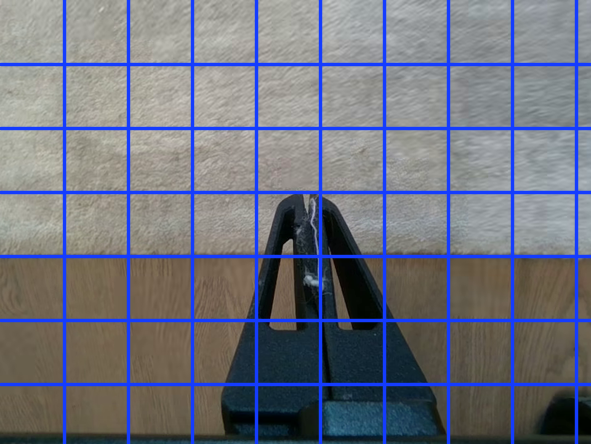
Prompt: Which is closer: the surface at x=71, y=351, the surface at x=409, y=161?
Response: The surface at x=409, y=161.

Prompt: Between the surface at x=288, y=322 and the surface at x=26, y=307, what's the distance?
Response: Around 33.4 centimeters.

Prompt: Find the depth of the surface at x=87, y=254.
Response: Around 45.5 centimeters.

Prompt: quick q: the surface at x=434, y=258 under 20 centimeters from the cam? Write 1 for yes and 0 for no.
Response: 0

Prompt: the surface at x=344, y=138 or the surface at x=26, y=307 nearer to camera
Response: The surface at x=344, y=138.

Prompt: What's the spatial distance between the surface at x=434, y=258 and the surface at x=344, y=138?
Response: Around 17.0 centimeters.

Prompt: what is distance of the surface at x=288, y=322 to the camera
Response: Around 47.4 centimeters.

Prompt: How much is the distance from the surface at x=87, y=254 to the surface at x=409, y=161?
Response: Around 37.4 centimeters.

